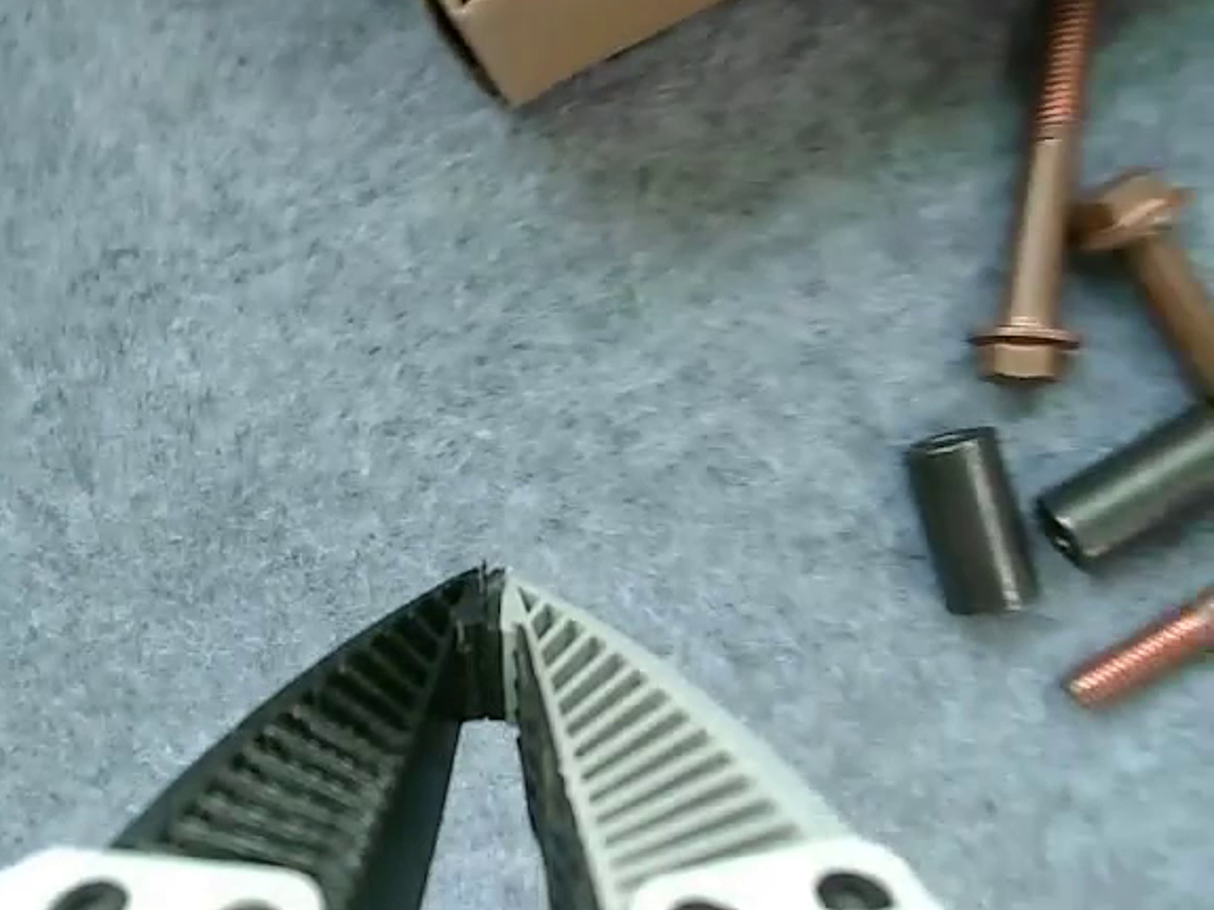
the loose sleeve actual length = 3.4 cm
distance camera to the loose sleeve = 17.9 cm
